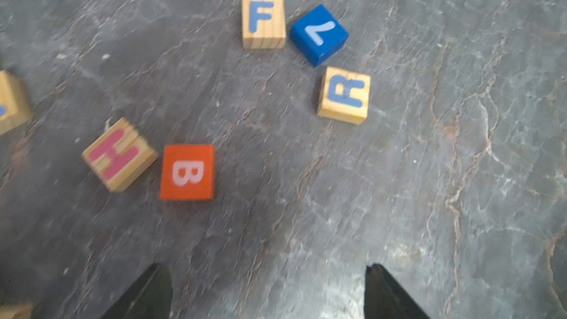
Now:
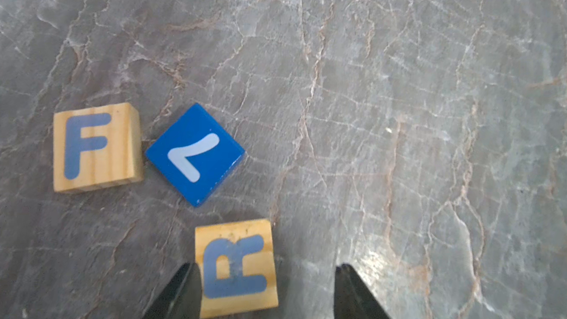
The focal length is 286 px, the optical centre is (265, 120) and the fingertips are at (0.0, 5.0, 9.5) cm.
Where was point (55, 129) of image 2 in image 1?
[243, 6]
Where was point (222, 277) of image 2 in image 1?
[338, 93]
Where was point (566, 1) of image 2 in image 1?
out of view
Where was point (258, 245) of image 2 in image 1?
[360, 85]
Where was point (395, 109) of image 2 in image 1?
[445, 33]
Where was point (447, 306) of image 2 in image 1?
[466, 152]
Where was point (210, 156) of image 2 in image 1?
[330, 33]
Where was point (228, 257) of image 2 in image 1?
[343, 85]
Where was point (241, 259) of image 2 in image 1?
[350, 89]
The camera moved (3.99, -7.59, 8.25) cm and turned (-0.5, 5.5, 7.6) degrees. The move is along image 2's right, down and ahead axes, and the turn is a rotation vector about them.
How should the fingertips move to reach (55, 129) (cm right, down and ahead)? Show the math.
In image 1: (243, 6)
Lens distortion: small
Corrected for the turn = (243, 6) rotated by (0.5, -5.5, -7.6) degrees = (200, 7)
Disparity in x = 200 - 55 = 145 px
Pixels from centre = 200 - 265 = -65 px
Depth = (focal length · move right - pixels from centre · move ahead) / disparity = (286 · 3.99 - (-65) · 8.25) / 145 = (1141.14 - (-536.25)) / 145 = 1677.39 / 145 = 11.6 cm
Right of the camera = (x - centre x) · depth / focal length = (55 - 265) · 11.6 / 286 = -8.5 cm
Down from the camera = (y - centre y) · depth / focal length = (129 - 120) · 11.6 / 286 = 0.4 cm
From the fingertips = (right, down, depth) - fingertips = (-8.5, 0.4, 11.6) - (0.0, 5.0, 9.5) = (-8.5, -4.6, 2.1) cm
Between the fingers? no
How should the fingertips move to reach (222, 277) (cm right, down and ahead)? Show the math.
In image 1: (338, 93)
Lens distortion: small
Corrected for the turn = (338, 93) rotated by (0.5, -5.5, -7.6) degrees = (305, 84)
Disparity in y = 84 - 277 = -193 px
Pixels from centre = 84 - 120 = -36 px
Depth = (focal length · move down - pixels from centre · move ahead) / disparity = (286 · (-7.59) - (-36) · 8.25) / (-193) = (-2170.74 - (-297)) / (-193) = -1873.74 / (-193) = 9.7 cm
Right of the camera ≈ -1.5 cm
Down from the camera ≈ 5.0 cm
From the fingertips = (right, down, depth) - fingertips = (-1.5, 5.0, 9.7) - (0.0, 5.0, 9.5) = (-1.5, 0.0, 0.2) cm
Between the fingers? yes
